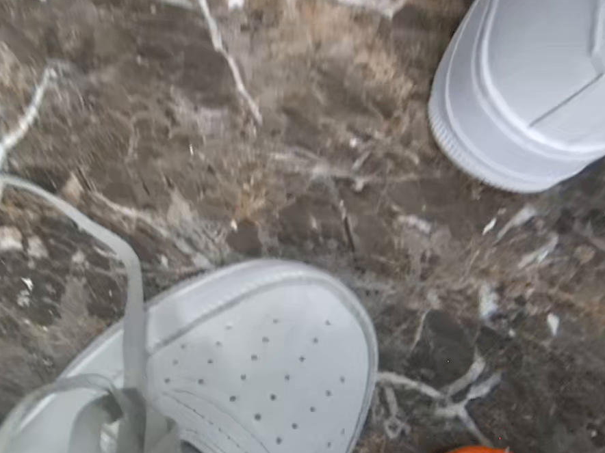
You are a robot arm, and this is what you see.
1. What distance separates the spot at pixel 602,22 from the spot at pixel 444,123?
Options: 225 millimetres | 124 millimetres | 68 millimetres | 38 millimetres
68 millimetres
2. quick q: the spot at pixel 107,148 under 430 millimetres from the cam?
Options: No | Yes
Yes
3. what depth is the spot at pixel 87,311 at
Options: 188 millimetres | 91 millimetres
188 millimetres
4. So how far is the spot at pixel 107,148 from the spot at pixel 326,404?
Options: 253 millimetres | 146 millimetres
146 millimetres
